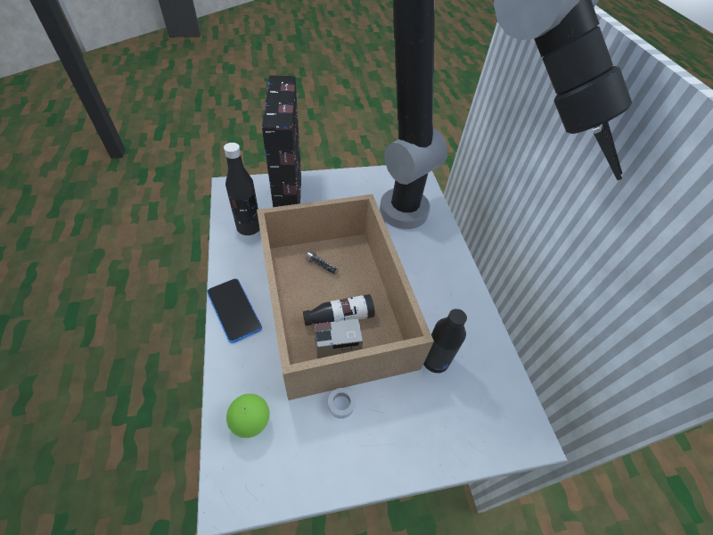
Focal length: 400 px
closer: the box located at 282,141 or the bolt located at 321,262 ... The box.
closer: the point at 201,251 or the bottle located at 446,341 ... The bottle located at 446,341.
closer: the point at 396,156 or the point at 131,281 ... The point at 396,156.
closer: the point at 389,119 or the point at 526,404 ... The point at 526,404.
